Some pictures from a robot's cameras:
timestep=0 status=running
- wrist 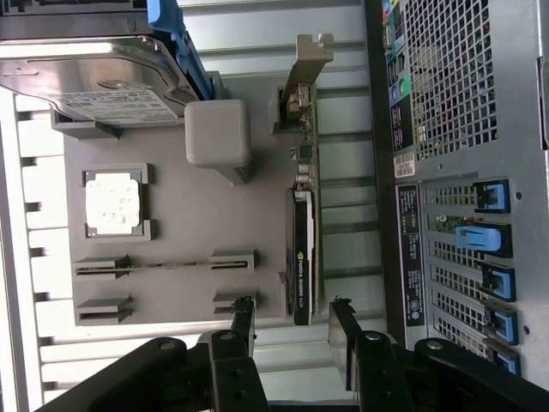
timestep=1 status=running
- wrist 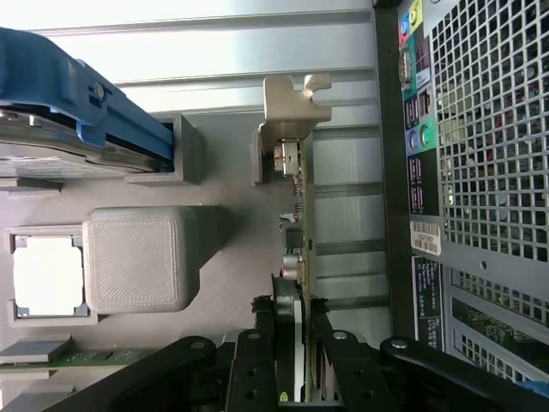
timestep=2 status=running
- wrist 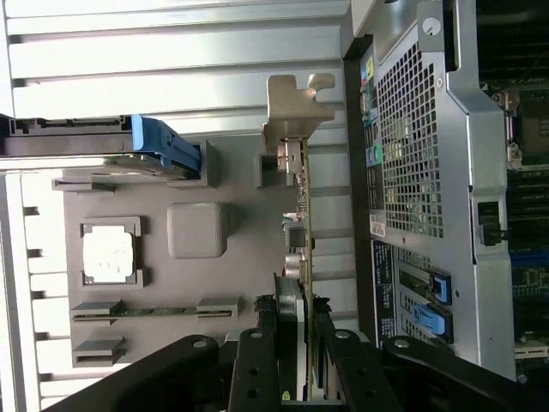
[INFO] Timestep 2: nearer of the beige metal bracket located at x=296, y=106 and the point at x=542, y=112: The beige metal bracket located at x=296, y=106.
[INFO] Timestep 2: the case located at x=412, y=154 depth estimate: 21 cm.
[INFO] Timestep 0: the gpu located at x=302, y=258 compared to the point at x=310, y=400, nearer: The gpu located at x=302, y=258.
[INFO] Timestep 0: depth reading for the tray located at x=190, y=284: 29 cm.
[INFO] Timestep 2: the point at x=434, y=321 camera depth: 18 cm.
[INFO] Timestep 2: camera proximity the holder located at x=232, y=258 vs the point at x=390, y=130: The point at x=390, y=130.
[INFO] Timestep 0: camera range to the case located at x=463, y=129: 18 cm.
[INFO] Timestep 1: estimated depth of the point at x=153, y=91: 23 cm.
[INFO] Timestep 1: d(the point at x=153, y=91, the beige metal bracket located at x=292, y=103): 14 cm.
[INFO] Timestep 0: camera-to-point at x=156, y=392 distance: 9 cm.
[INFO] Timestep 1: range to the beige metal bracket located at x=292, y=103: 13 cm.
